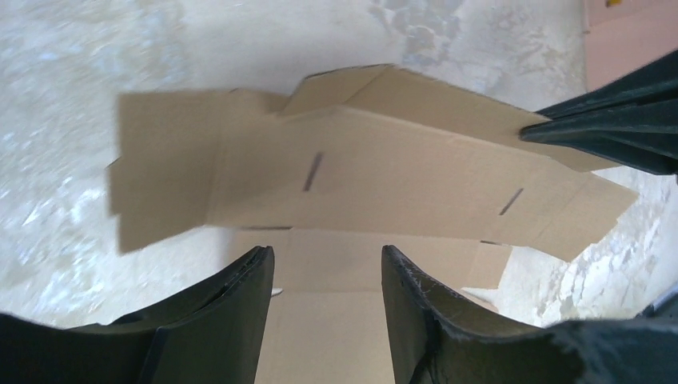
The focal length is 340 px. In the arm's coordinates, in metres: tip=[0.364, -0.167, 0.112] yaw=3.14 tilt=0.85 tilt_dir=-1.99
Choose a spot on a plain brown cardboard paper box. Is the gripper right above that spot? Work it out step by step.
Plain brown cardboard paper box: at (372, 156)
Going straight down, the gripper lands at: (275, 224)
Offset right in the image ~ 0.054 m
Offset up in the image ~ 0.045 m
Image right, in the arm's axes = (cos(yaw), sin(yaw)) = (cos(3.14), sin(3.14)) = (-1.000, 0.002)
Image up, in the arm's axes = (-sin(yaw), cos(yaw)) = (-0.002, -1.000)
Move = offset right * image right + offset up * image up = 0.054 * (-1.000, 0.002) + 0.045 * (-0.002, -1.000) = (-0.054, -0.045) m
New position = tip + move = (0.364, -0.167) + (-0.054, -0.045) = (0.310, -0.212) m
Length of the move = sqrt((-0.054)**2 + (-0.045)**2) = 0.070 m
Lined up (within 0.02 m)? 0.070 >= 0.02, so no
